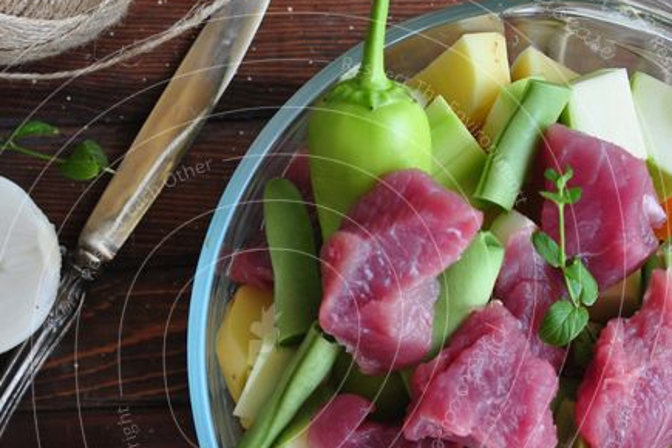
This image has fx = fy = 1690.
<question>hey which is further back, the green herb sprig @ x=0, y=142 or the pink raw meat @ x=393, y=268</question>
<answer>Looks like the green herb sprig.</answer>
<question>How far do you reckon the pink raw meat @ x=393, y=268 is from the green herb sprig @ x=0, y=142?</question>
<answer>They're about 6 in apart.</answer>
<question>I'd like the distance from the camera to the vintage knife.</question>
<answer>Approximately 21 in.</answer>
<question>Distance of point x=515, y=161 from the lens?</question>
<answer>Its depth is about 19 in.</answer>
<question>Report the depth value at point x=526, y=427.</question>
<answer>About 19 in from the camera.</answer>
